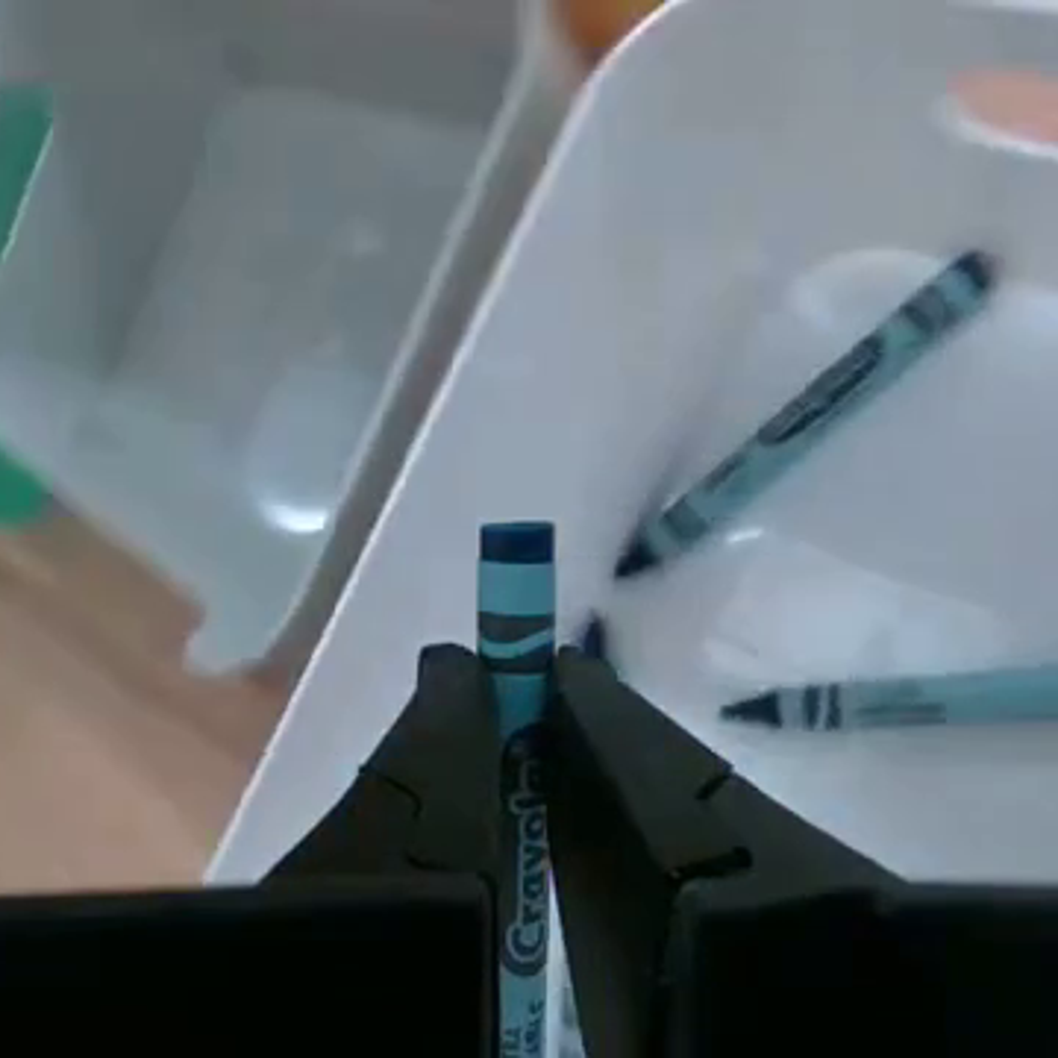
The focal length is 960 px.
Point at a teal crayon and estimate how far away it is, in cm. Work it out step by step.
Location: (953, 295)
Endpoints: (621, 577), (992, 264)
Size in pixels = √((992 - 621)² + (577 - 264)²) = 485 px
Physical size ≈ 9.2 cm
Distance from the camera = focal length × physical size / size in pixels = 960 × 9.2 / 485 = 18.2 cm
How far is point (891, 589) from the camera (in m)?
0.18
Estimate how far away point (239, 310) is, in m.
0.30
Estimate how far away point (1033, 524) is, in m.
0.17
